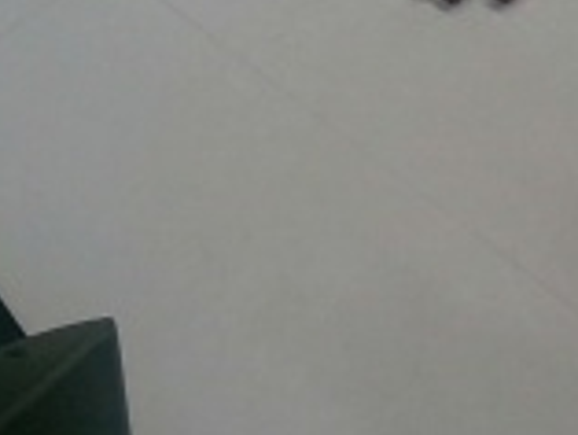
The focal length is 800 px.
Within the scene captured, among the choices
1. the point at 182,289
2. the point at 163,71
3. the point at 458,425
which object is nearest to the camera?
the point at 458,425

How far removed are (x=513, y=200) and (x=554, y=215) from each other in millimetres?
13

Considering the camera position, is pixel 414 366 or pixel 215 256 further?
pixel 215 256

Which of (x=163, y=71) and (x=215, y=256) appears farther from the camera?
(x=163, y=71)

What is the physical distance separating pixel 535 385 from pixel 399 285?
4.8cm

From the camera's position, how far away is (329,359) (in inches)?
8.26

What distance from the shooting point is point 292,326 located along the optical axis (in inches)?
8.66

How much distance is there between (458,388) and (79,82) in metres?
0.188

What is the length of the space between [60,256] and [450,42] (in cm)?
14.0

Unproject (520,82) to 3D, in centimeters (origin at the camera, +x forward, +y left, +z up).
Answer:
(24.3, -7.1, 4.2)

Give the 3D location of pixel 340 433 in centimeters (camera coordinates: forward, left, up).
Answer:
(19.7, -1.3, -5.3)

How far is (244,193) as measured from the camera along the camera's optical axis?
25.5 cm

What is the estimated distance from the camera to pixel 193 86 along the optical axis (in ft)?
0.956

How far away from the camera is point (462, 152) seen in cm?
23.5

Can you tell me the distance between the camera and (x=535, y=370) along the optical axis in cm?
18.7

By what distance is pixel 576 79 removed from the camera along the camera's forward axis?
0.236m

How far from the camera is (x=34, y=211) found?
0.918ft

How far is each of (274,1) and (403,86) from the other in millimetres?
70

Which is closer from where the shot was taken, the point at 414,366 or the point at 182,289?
the point at 414,366

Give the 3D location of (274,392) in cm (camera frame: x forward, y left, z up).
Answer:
(21.0, 0.3, -4.6)

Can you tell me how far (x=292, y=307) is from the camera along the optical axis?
22.4 centimetres

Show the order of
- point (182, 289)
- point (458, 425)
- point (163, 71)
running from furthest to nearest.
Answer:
1. point (163, 71)
2. point (182, 289)
3. point (458, 425)
